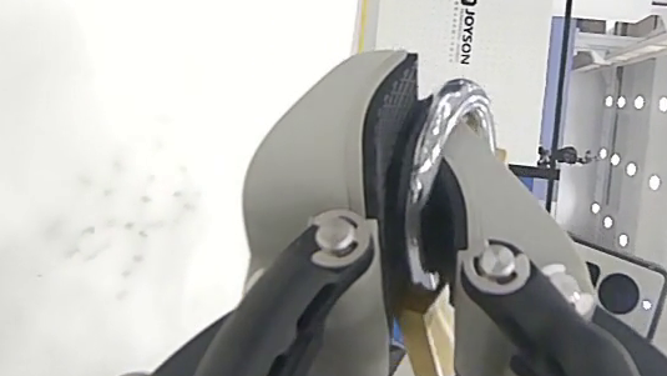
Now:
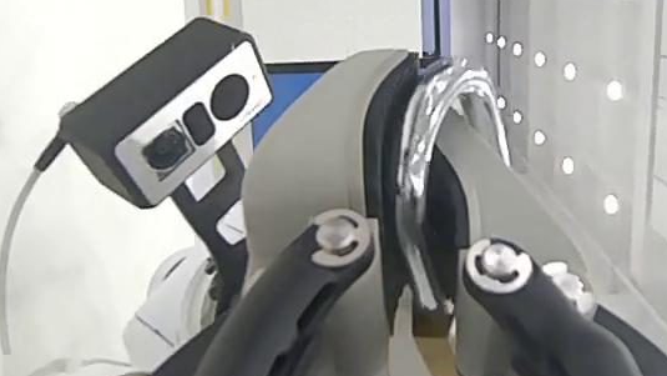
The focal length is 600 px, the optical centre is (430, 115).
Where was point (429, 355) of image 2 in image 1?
out of view
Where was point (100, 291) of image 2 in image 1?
hidden
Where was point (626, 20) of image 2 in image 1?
out of view
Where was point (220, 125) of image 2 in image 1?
hidden
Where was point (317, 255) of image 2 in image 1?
on the gripper
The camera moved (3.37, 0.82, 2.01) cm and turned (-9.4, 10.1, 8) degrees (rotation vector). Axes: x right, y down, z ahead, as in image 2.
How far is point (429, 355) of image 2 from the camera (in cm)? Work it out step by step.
Match in image 1: out of view, so can't triangulate
Depth ≈ 12.5 cm
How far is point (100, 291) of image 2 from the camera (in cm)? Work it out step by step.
Match in image 1: hidden, so can't triangulate
Depth ≈ 41.7 cm
